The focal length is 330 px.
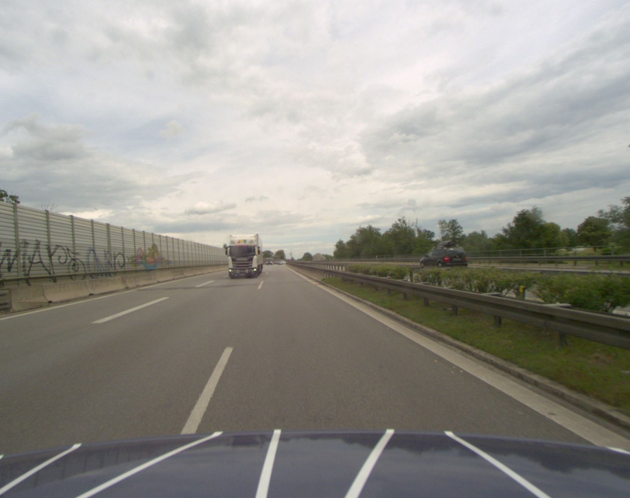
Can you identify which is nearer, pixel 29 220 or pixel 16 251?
pixel 16 251

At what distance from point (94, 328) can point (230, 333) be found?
402 cm

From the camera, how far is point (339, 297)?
13711 mm

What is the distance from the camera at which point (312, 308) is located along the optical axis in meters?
11.0

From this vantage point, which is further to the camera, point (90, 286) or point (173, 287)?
point (173, 287)

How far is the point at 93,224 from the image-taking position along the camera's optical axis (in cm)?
1857

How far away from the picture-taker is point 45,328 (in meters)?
8.15

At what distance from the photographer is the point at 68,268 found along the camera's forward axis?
622 inches

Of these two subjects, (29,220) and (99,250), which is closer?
(29,220)

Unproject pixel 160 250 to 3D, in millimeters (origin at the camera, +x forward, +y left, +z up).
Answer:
(29766, 14665, -168)

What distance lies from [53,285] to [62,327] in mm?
8407

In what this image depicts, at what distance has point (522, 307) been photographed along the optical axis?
716 centimetres

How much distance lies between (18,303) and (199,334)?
8615 millimetres

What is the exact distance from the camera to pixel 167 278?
2704 cm

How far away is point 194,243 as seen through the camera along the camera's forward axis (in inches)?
1699

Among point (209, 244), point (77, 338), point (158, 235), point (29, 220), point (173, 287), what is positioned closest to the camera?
point (77, 338)

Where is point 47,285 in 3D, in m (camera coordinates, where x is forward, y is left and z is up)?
(14.13, 12.54, -1.70)

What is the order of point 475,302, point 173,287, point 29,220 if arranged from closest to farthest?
point 475,302 < point 29,220 < point 173,287

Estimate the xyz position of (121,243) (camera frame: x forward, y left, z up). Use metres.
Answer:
(22.02, 13.71, 0.41)

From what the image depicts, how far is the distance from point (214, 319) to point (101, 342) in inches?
120

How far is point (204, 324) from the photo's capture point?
855 cm

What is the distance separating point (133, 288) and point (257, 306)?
12.7 meters

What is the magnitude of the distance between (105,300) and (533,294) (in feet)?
52.7
